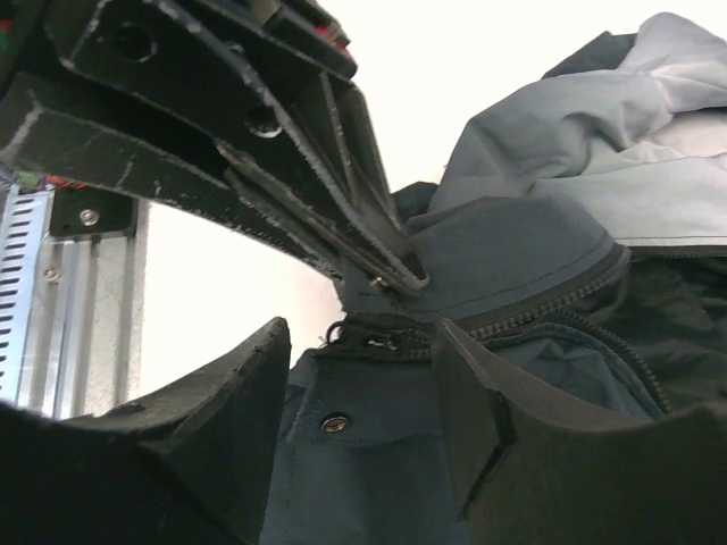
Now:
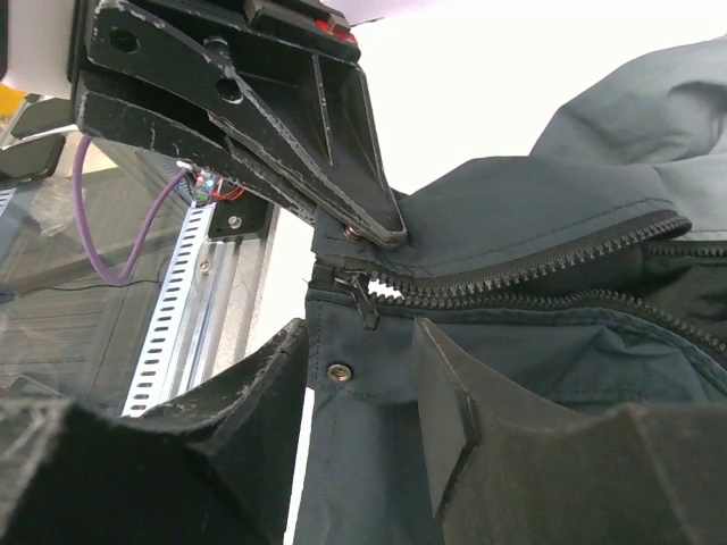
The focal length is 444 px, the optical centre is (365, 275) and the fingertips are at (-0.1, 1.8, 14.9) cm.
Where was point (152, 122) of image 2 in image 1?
[133, 153]
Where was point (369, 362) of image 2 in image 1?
[370, 410]
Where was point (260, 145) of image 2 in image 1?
[287, 188]
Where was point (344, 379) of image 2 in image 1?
[338, 430]
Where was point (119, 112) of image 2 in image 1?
[85, 140]
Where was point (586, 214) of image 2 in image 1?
[581, 251]
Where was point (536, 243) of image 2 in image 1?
[545, 282]
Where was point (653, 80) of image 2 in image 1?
[549, 106]
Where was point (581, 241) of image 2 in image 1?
[579, 277]
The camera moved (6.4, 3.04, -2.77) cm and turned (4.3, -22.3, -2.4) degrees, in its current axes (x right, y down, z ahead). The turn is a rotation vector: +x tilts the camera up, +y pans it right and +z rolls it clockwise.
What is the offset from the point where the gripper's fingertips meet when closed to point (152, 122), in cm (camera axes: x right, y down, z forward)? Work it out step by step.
In image 1: (133, 153)
Lens distortion: small
Corrected for the turn = (133, 153) rotated by (-4.3, 22.3, 2.4) degrees = (330, 195)
Shift in x = 330 - 152 = 178 px
Pixels from centre = 330 - 365 = -35 px
Depth = (focal length × move right - pixels from centre × move ahead) / shift = (444 × 6.4 - (-35) × (-2.77)) / 178 = (2841.6 - 96.95) / 178 = 2744.65 / 178 = 15.4 cm
Right of the camera = (x - centre x) × depth / focal length = (152 - 365) × 15.4 / 444 = -7.4 cm
Down from the camera = (y - centre y) × depth / focal length = (122 - 275) × 15.4 / 444 = -5.3 cm
Offset = (right, down, depth) - fingertips = (-7.4, -5.3, 15.4) - (-0.1, 1.8, 14.9) = (-7.3, -7.1, 0.5) cm
Would the fingertips close on that exact spot? no
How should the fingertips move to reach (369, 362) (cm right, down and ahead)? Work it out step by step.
In image 1: (370, 410)
Lens distortion: small
Corrected for the turn = (370, 410) rotated by (-4.3, 22.3, 2.4) degrees = (548, 465)
Shift in x = 548 - 369 = 179 px
Pixels from centre = 548 - 365 = 183 px
Depth = (focal length × move right - pixels from centre × move ahead) / shift = (444 × 6.4 - 183 × (-2.77)) / 179 = (2841.6 - (-506.91)) / 179 = 3348.51 / 179 = 18.7 cm
Right of the camera = (x - centre x) × depth / focal length = (369 - 365) × 18.7 / 444 = 0.2 cm
Down from the camera = (y - centre y) × depth / focal length = (362 - 275) × 18.7 / 444 = 3.7 cm
Offset = (right, down, depth) - fingertips = (0.2, 3.7, 18.7) - (-0.1, 1.8, 14.9) = (0.3, 1.9, 3.8) cm
Would the fingertips close on that exact spot? no
